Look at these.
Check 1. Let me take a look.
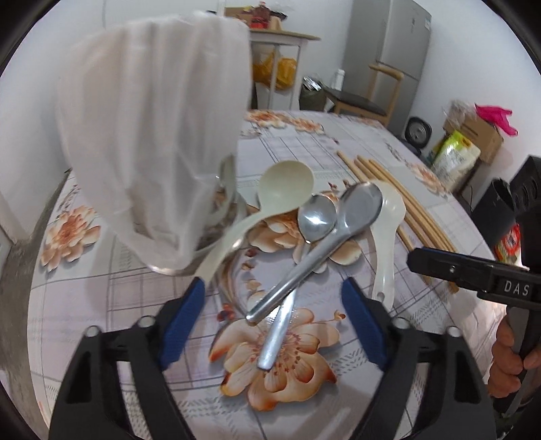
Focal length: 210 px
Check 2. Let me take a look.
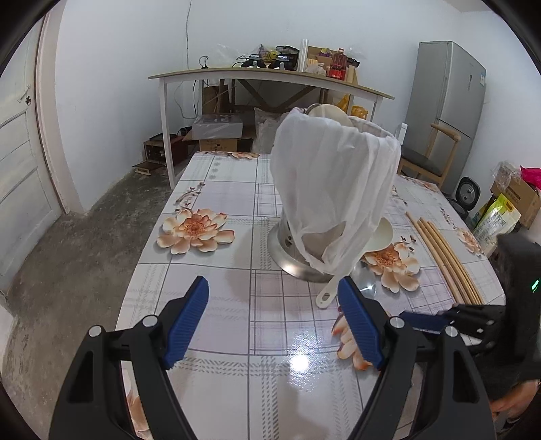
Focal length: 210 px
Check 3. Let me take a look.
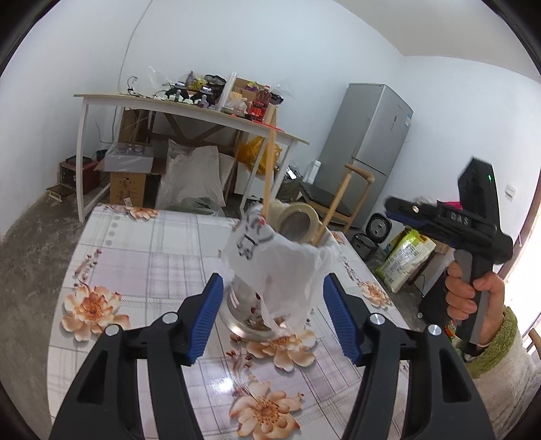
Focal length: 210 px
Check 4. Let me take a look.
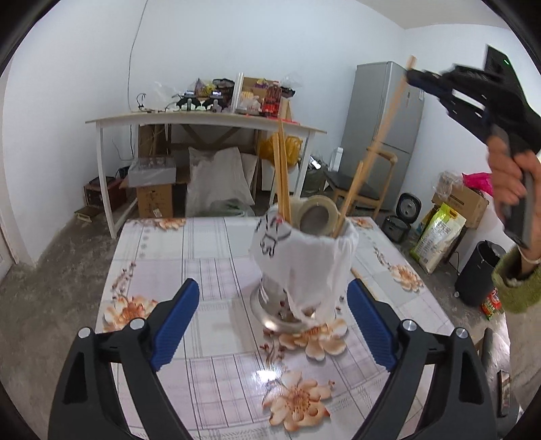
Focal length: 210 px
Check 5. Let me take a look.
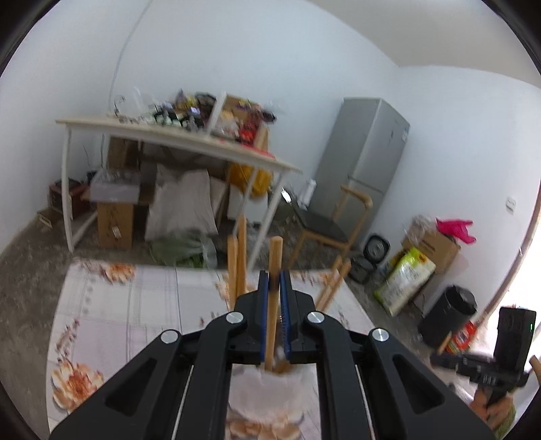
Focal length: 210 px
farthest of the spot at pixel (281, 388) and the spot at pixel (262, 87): the spot at pixel (262, 87)
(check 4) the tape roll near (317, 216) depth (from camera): 25.3 cm
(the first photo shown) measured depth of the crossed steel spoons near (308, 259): 16.5 cm
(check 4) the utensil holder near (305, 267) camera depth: 20.3 cm
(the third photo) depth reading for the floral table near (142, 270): 28.3 cm
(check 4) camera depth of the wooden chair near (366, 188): 129.2 cm
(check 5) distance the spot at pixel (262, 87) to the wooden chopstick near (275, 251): 213.6 cm
